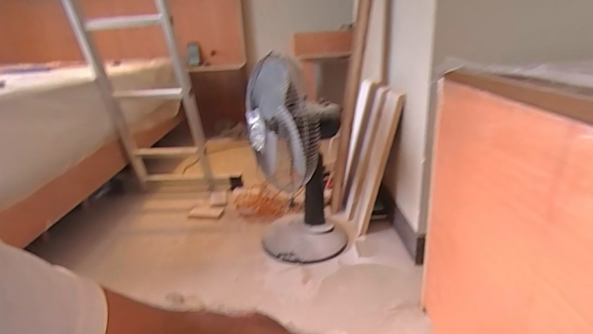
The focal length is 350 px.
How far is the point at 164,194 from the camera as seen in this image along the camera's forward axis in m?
1.69

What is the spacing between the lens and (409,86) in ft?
4.39

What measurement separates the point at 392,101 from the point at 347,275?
0.58 m

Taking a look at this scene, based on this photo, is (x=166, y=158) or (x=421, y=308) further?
(x=166, y=158)

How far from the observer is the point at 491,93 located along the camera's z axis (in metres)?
0.51

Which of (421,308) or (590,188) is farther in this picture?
(421,308)

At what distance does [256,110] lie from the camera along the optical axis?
104.0 centimetres

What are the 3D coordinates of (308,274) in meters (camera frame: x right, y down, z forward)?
(0.036, 0.330, 1.088)

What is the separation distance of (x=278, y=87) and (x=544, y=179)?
78.0cm

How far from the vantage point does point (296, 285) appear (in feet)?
3.40

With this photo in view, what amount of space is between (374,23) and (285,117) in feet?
2.01

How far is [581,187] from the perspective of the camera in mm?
337

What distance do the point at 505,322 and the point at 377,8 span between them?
1.05 meters

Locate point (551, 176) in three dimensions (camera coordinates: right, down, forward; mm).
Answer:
(271, 10, 377)

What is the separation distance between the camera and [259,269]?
1.13 metres

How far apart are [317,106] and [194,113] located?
2.150 feet

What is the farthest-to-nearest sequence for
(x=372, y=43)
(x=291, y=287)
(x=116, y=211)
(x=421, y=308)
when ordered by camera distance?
(x=116, y=211) → (x=372, y=43) → (x=291, y=287) → (x=421, y=308)

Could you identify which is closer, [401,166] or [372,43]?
[401,166]

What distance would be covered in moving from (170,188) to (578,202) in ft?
5.33

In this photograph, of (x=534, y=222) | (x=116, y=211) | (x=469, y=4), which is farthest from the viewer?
(x=116, y=211)

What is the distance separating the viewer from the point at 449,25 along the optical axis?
1.18 meters

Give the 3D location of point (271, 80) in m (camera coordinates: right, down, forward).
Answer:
(-0.072, -0.253, 1.039)

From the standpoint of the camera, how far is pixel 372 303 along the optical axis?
0.96m
